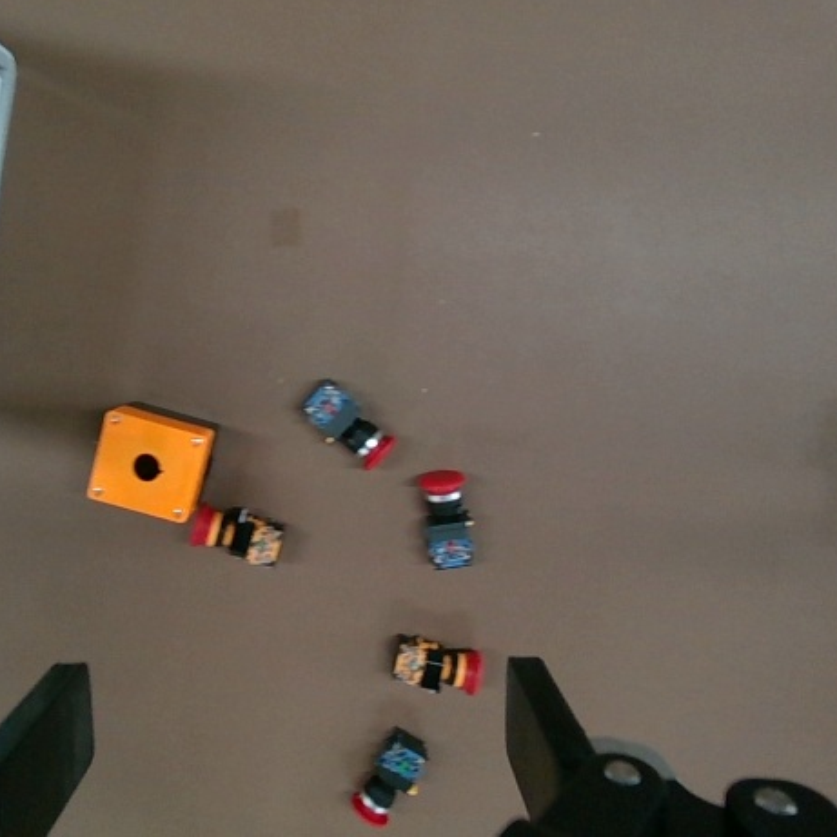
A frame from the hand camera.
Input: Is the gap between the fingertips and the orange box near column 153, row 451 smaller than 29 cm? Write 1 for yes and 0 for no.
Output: 0
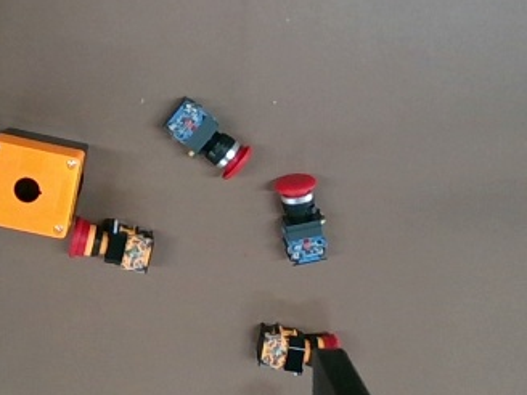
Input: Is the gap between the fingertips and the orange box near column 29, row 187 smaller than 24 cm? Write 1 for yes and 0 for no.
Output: 0
